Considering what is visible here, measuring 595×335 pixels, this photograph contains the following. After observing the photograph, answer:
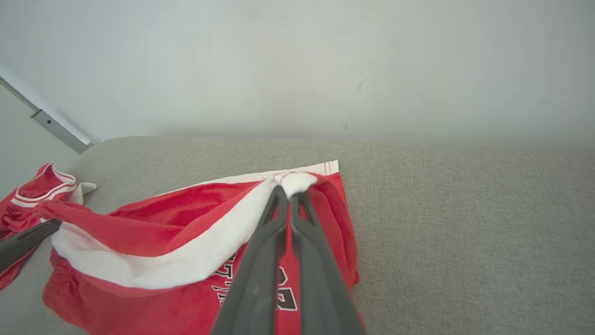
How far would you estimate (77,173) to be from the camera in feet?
1.447

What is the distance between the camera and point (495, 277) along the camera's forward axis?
0.174 meters

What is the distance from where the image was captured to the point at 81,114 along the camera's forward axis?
758 millimetres

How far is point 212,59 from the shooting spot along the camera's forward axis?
1.439 feet

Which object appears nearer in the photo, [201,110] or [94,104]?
[201,110]

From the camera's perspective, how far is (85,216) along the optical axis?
19.9 cm

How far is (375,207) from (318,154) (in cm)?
11.3

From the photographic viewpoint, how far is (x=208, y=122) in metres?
0.587

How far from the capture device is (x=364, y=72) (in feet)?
1.204

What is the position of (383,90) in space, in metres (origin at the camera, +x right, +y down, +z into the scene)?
(0.146, -0.126, 0.379)

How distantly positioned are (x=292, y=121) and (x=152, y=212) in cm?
31.7

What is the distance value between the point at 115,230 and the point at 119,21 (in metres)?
0.458

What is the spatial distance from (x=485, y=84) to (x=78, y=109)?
1095 mm

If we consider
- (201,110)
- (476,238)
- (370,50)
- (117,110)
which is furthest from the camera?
(117,110)

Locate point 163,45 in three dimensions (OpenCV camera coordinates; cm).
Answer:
(-26.8, -24.1, 44.9)

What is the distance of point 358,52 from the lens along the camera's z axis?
1.132 ft

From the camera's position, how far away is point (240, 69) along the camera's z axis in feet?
1.426

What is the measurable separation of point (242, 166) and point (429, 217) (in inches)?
9.52

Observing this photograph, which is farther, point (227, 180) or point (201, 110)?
point (201, 110)

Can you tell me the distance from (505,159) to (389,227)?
16.2 centimetres

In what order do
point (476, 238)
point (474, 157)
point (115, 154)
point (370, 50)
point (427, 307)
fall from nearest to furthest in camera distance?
point (427, 307) → point (476, 238) → point (474, 157) → point (370, 50) → point (115, 154)

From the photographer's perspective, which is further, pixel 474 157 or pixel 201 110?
pixel 201 110

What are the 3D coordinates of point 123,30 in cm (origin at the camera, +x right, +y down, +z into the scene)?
(-35.3, -27.7, 44.7)
